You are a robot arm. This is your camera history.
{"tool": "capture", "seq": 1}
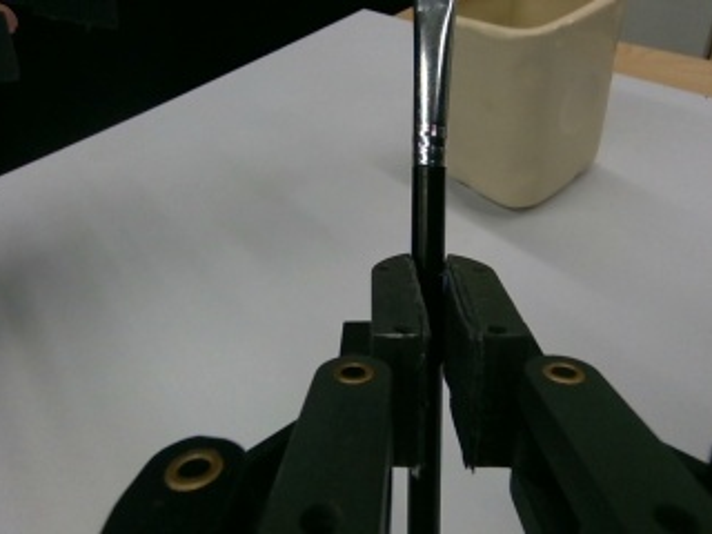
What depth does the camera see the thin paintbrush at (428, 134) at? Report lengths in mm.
approx. 87mm

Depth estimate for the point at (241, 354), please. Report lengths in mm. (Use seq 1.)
approx. 255mm

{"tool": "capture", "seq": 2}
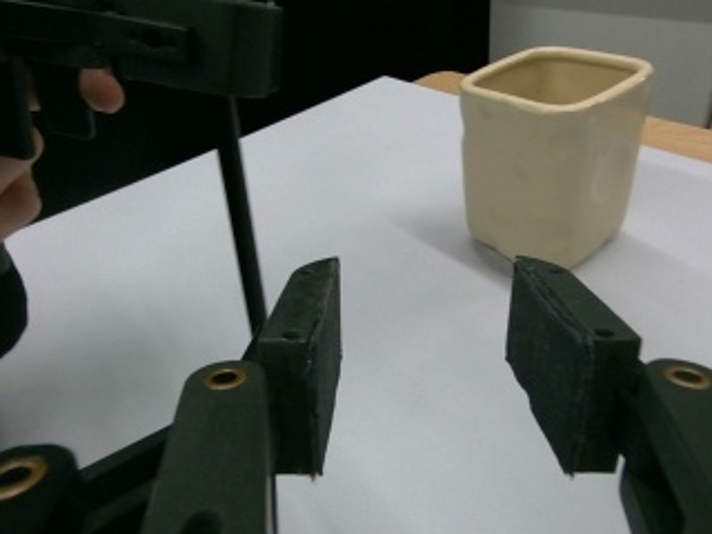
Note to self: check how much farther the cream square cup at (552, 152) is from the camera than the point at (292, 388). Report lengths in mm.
approx. 154mm

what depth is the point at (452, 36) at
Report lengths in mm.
approx. 1348mm

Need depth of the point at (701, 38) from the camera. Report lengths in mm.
approx. 1147mm

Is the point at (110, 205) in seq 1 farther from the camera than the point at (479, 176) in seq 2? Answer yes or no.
yes

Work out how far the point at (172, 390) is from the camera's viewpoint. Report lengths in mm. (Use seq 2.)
approx. 274mm

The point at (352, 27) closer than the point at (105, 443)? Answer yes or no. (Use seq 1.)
no

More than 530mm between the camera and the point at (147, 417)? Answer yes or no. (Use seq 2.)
no

